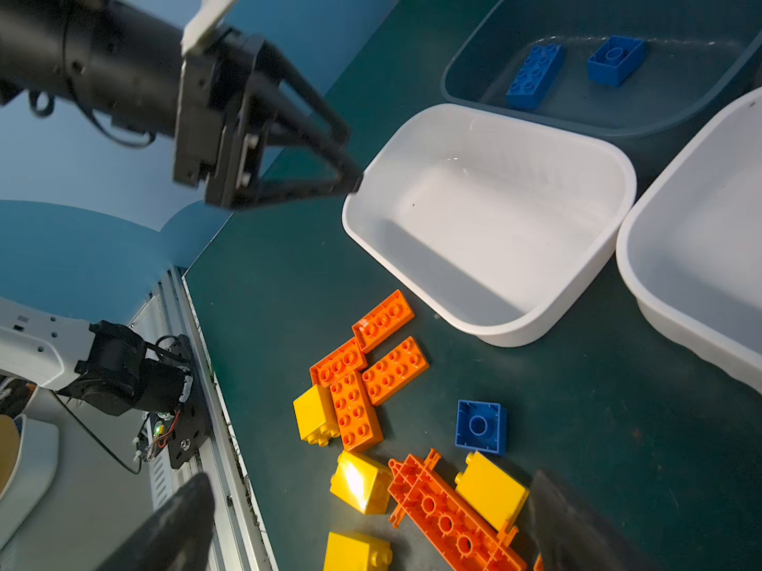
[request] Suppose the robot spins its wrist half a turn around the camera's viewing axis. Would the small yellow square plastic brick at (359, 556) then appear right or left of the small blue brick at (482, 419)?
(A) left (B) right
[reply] B
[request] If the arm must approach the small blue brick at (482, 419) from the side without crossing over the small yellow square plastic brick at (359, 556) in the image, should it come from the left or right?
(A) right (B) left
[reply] A
